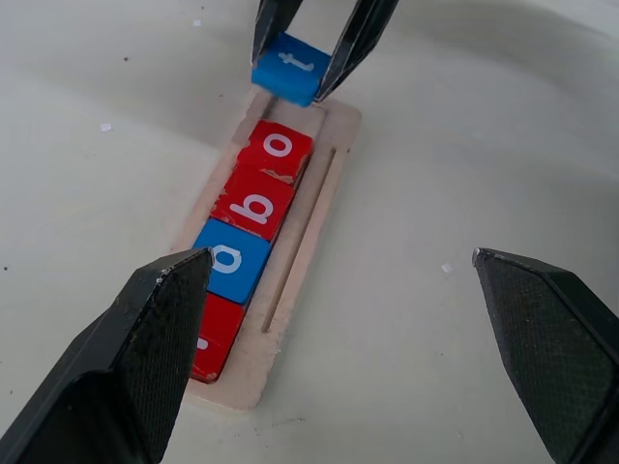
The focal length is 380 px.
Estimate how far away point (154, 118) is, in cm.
19.7
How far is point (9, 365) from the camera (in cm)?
14.5
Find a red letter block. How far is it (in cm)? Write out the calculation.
Location: (278, 150)
Opposite edges: (249, 140), (305, 163)
Size in the image = √((305 − 249)² + (163 − 140)²) = 61 px
Physical size ≈ 3.1 cm
Depth = focal length × physical size / size in the image = 380 × 3.1 / 61 = 19.3 cm
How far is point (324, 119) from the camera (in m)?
0.216
